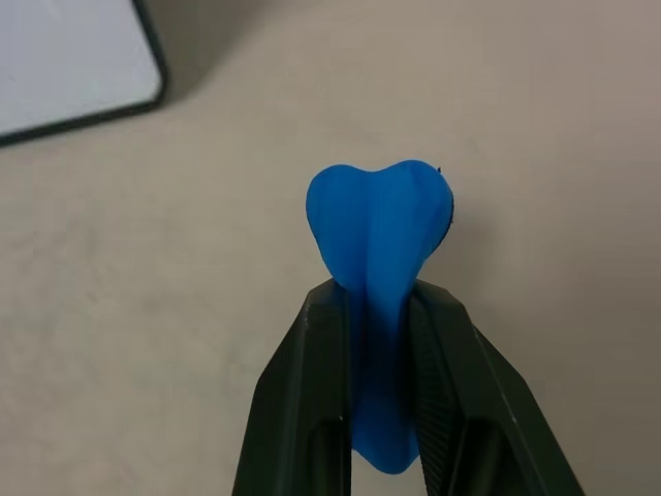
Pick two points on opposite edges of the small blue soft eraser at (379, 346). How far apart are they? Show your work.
Actual size: about 6.4 cm
Edges: (379, 169), (379, 469)
Apparent size = 469 - 169 = 300 px
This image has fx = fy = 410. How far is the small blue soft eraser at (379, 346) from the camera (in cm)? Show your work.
Distance = focal length * actual size / apparent size = 410 * 6.4 / 300 = 8.7 cm
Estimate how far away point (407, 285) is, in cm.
8.3
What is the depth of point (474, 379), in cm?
6.3
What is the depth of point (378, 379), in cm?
8.2
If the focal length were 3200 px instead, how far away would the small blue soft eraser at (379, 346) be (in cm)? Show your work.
Distance = focal length * actual size / apparent size = 3200 * 6.4 / 300 = 68.3 cm
